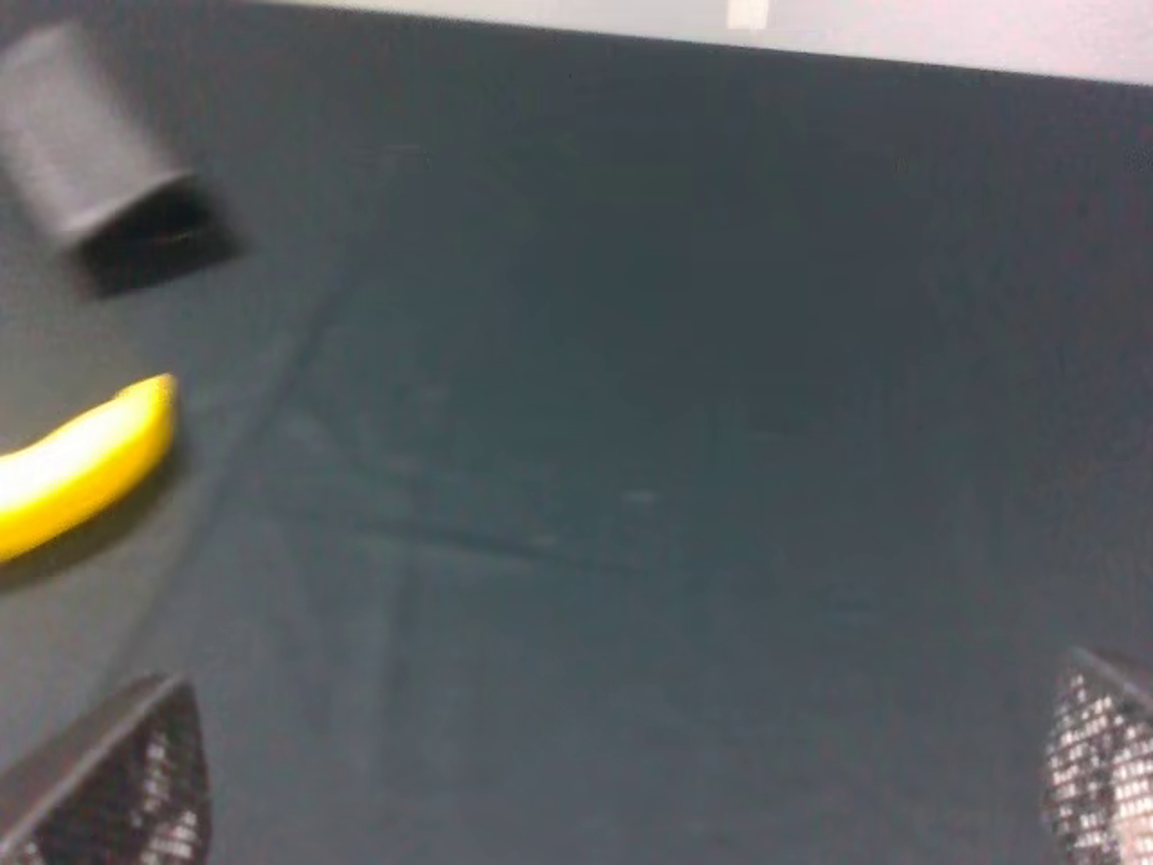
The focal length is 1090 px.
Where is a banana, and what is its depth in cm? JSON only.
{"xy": [58, 482], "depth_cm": 42.8}
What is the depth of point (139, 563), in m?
0.432
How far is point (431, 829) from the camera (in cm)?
36.4
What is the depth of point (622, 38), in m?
0.663
